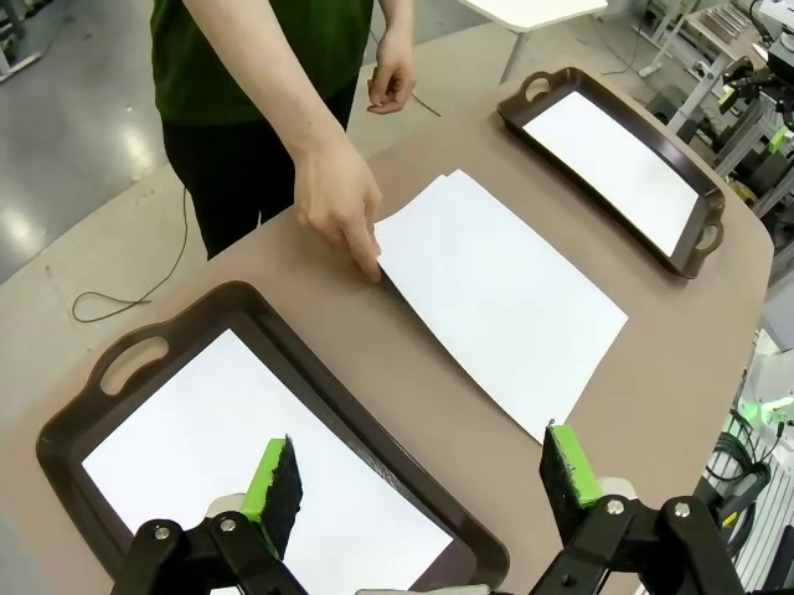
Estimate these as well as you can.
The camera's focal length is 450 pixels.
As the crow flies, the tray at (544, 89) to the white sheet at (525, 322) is 459 mm.
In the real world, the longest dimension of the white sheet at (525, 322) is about 299 mm.
